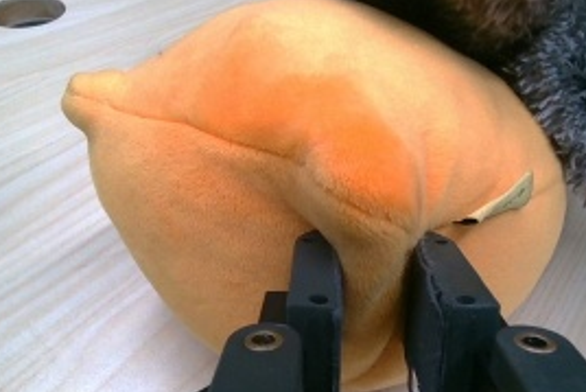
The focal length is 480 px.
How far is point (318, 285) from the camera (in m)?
0.082
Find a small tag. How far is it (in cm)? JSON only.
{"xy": [514, 198], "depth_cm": 11.6}
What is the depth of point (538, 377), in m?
0.063
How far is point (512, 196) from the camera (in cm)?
11.5
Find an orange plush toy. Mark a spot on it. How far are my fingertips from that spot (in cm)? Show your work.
Where the fingertips would meet: at (370, 277), depth ≈ 11.4 cm
Orange plush toy: at (309, 119), depth ≈ 9.2 cm
Ahead = object depth − fingertip depth = 9.2 − 11.4 = -2.2 cm
Right of the fingertips ≈ -1.4 cm
Down from the fingertips ≈ -3.2 cm
Straight-line distance = √(ahead² + right² + down²) = √((-2.2)² + (-1.4)² + (-3.2)²) = 4.1 cm
